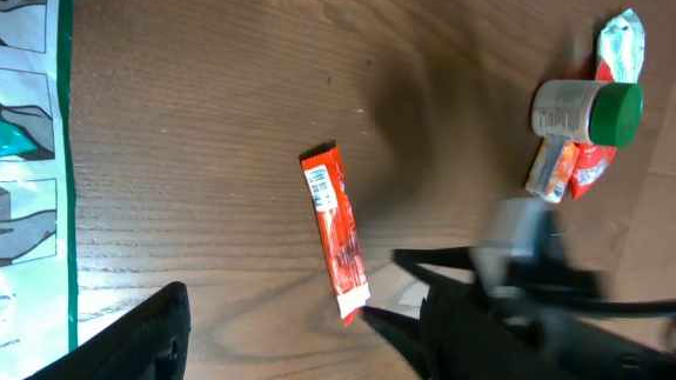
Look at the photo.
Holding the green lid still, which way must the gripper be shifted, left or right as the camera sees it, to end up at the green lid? right
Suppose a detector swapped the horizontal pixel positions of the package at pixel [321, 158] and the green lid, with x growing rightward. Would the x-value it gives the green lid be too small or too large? too small
